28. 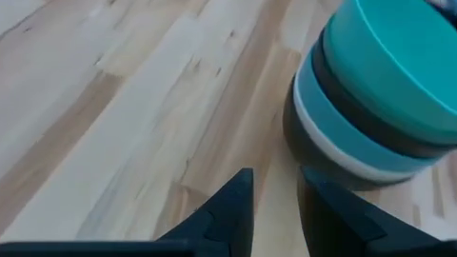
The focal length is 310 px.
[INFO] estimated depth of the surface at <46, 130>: 0.284 m
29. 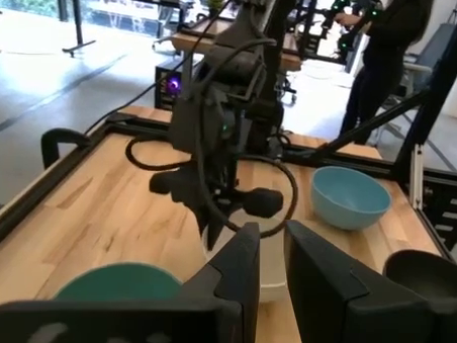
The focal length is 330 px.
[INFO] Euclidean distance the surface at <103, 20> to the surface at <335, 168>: 4.433 m
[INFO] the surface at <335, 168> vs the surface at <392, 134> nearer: The surface at <335, 168>
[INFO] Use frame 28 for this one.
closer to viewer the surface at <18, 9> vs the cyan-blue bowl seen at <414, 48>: The cyan-blue bowl seen at <414, 48>
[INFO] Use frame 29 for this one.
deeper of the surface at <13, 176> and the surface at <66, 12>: The surface at <66, 12>
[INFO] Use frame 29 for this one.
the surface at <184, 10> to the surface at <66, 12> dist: 1.700 m
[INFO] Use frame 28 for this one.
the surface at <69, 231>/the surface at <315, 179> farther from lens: The surface at <69, 231>
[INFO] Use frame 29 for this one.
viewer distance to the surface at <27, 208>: 0.536 m
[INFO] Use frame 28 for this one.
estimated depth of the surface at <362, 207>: 0.072 m
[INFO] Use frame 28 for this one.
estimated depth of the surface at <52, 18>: 0.358 m
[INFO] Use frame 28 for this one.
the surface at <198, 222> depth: 0.066 m
